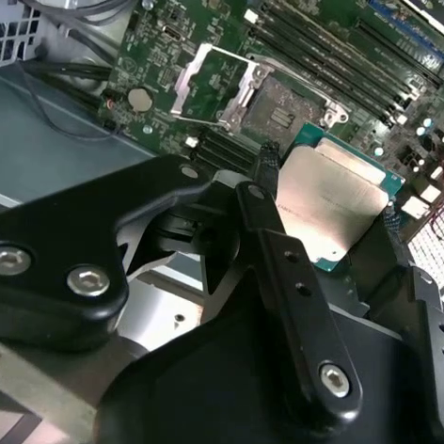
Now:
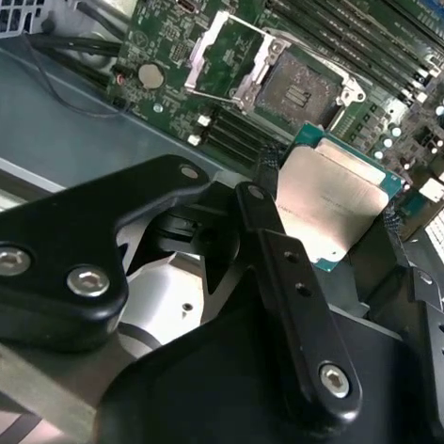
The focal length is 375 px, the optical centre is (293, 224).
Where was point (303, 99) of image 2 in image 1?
[287, 120]
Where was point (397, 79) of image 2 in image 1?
[378, 101]
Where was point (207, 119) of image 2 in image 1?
[195, 141]
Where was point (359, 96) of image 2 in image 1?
[342, 117]
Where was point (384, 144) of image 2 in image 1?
hidden
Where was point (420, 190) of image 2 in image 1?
[403, 207]
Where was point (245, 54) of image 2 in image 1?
[231, 78]
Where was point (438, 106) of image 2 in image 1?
[419, 127]
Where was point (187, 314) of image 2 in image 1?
[179, 325]
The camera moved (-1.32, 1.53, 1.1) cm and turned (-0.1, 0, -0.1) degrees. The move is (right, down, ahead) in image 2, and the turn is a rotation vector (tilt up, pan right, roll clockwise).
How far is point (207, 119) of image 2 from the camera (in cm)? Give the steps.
Match in image 1: (195, 141)
Lens distortion: small
With the camera's turn undone = (195, 141) rotated by (0.1, 0, 0.1) degrees = (195, 140)
Disparity in y = 140 - 119 = 21 px
Pixels from centre = 140 - 224 = -84 px
Depth = (focal length * move down - pixels from centre * move ahead) / disparity = (375 * 1.53 - (-84) * 1.1) / 21 = (573.75 - (-92.4)) / 21 = 666.15 / 21 = 31.7 cm
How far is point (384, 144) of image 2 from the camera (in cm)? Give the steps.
Match in image 1: hidden, so can't triangulate
Depth by eye ~ 34.0 cm
